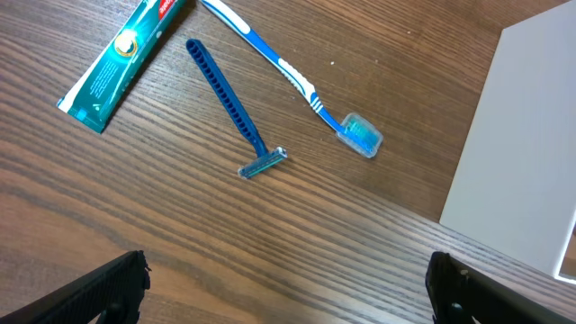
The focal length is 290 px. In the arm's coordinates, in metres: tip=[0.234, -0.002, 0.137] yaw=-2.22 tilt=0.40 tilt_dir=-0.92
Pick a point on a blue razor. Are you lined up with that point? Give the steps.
Blue razor: pixel (268, 157)
Going straight down, the gripper lands at: (267, 189)
Gap right in the image: about 0.000 m
Gap up in the image: about 0.028 m
Image right, in the arm's axes = (cos(yaw), sin(yaw)) = (cos(-2.22), sin(-2.22)) = (-0.605, -0.797)
Image up, in the arm's axes = (-sin(yaw), cos(yaw)) = (0.797, -0.605)
Move = gap right * image right + gap up * image up = 0.000 * (-0.605, -0.797) + 0.028 * (0.797, -0.605) = (0.022, -0.017) m
Goal = tip + move = (0.234, -0.002) + (0.022, -0.017) = (0.256, -0.019) m
Length of the move = sqrt(0.022^2 + (-0.017)^2) = 0.028 m
Lined up (within 0.02 m)? 0.028 >= 0.02, so no
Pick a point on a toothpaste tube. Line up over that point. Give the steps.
Toothpaste tube: pixel (88, 103)
Going straight down, the gripper lands at: (267, 189)
Gap right in the image: about -0.133 m
Gap up in the image: about 0.067 m
Image right, in the arm's axes = (cos(yaw), sin(yaw)) = (cos(-2.22), sin(-2.22)) = (-0.605, -0.797)
Image up, in the arm's axes = (-sin(yaw), cos(yaw)) = (0.797, -0.605)
Move = gap right * image right + gap up * image up = -0.133 * (-0.605, -0.797) + 0.067 * (0.797, -0.605) = (0.134, 0.065) m
Goal = tip + move = (0.234, -0.002) + (0.134, 0.065) = (0.368, 0.063) m
Length of the move = sqrt(0.134^2 + 0.065^2) = 0.149 m
Lined up before the move (within 0.02 m)? 0.149 >= 0.02, so no
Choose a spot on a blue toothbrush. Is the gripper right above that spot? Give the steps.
Blue toothbrush: pixel (358, 134)
Going straight down, the gripper lands at: (267, 189)
Gap right in the image: about 0.074 m
Gap up in the image: about 0.048 m
Image right, in the arm's axes = (cos(yaw), sin(yaw)) = (cos(-2.22), sin(-2.22)) = (-0.605, -0.797)
Image up, in the arm's axes = (-sin(yaw), cos(yaw)) = (0.797, -0.605)
Move = gap right * image right + gap up * image up = 0.074 * (-0.605, -0.797) + 0.048 * (0.797, -0.605) = (-0.007, -0.088) m
Goal = tip + move = (0.234, -0.002) + (-0.007, -0.088) = (0.227, -0.090) m
Length of the move = sqrt((-0.007)^2 + (-0.088)^2) = 0.088 m
Lined up (within 0.02 m)? 0.088 >= 0.02, so no
